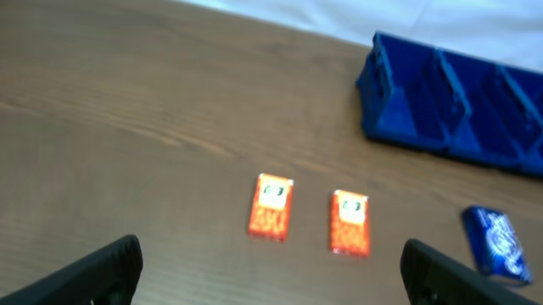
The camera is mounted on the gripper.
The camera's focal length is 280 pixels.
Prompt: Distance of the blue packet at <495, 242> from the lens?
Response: ~27.5 cm

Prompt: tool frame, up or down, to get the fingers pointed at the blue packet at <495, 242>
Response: down

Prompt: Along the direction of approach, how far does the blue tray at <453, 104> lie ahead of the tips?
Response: ~27.4 cm

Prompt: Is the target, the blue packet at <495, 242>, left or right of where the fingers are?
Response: right

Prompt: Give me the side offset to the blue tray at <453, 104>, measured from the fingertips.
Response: right 21.6 cm

